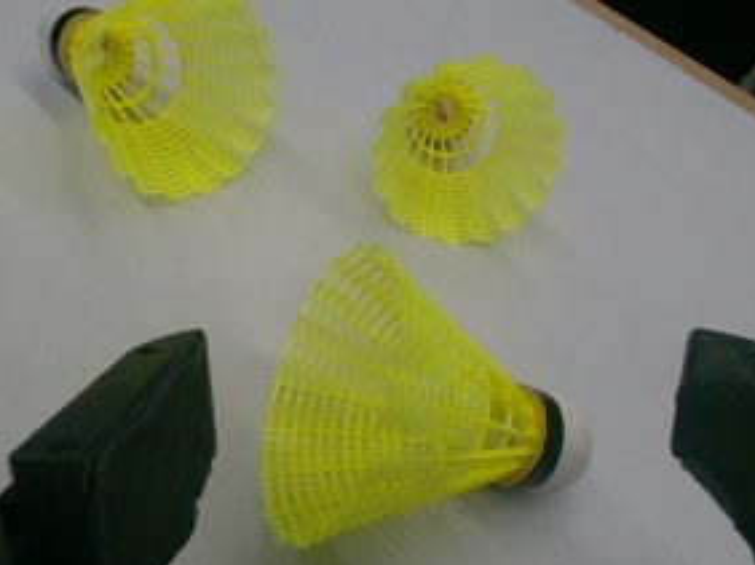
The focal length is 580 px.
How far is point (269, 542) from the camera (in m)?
0.133
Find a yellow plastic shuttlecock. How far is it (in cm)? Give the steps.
Position in the image: (202, 36)
Opposite edges: (84, 100), (271, 100)
Size in pixels = 271 - 84 = 187 px
Actual size ≈ 5.8 cm
Distance from the camera = focal length · actual size / size in pixels = 580 · 5.8 / 187 = 18.0 cm
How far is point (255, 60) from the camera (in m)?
0.192
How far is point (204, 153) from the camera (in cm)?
20.0
